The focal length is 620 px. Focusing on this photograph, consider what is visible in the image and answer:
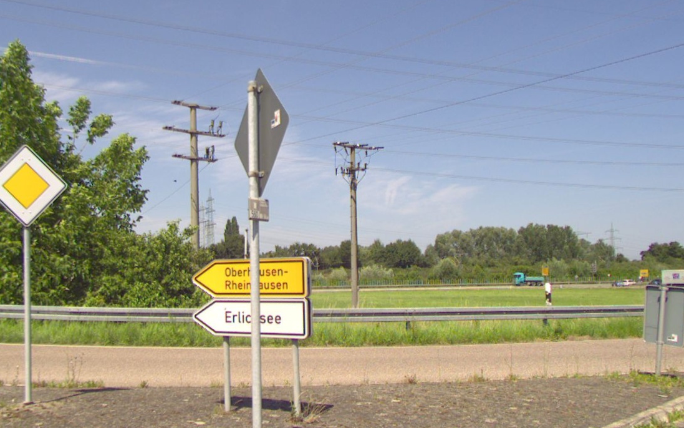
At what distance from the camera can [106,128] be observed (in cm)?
2004

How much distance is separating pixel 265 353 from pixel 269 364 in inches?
67.5

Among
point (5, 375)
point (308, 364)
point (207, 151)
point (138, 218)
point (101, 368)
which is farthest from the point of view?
point (207, 151)

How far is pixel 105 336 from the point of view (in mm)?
13004

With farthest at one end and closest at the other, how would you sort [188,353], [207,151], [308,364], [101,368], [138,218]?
[207,151] → [138,218] → [188,353] → [308,364] → [101,368]

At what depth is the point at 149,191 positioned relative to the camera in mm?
20079

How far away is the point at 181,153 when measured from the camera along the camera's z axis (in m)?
47.0

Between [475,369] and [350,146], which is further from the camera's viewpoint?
[350,146]

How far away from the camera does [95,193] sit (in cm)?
1887

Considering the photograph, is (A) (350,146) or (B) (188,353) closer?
(B) (188,353)

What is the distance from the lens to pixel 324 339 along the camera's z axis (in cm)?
1367

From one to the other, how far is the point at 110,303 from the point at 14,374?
8524 millimetres

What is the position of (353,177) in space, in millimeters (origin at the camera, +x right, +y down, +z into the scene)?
(899, -2814, 51657)

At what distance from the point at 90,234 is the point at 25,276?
2241 millimetres

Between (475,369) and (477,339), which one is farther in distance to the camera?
(477,339)

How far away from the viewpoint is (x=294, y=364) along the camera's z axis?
1019cm

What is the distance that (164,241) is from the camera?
683 inches

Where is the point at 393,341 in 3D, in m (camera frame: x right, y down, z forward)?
(1.14, 2.76, 14.02)

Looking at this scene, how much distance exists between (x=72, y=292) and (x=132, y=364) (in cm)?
870

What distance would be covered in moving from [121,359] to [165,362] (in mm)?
902

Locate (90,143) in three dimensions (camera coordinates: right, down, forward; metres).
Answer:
(-8.37, -2.30, 19.94)

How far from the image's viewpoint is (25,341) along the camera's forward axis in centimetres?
1284

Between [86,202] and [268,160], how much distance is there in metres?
15.1
